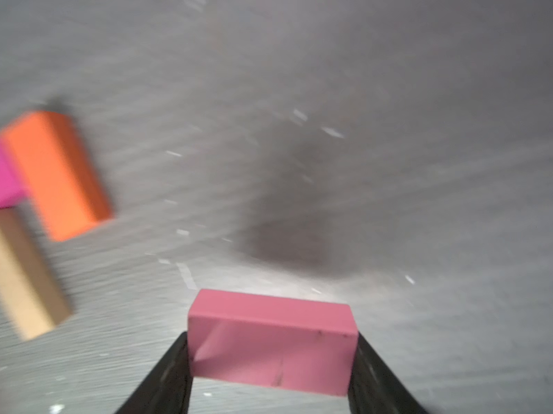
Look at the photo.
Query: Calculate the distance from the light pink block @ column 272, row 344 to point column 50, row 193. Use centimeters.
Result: roughly 13.3 centimeters
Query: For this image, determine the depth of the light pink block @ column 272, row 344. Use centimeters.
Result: roughly 7.9 centimeters
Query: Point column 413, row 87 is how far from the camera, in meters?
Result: roughly 0.106 meters
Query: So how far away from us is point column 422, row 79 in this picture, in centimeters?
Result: roughly 10.5 centimeters
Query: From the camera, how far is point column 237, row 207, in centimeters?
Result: roughly 12.5 centimeters
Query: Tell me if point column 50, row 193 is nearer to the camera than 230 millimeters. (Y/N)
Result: Y
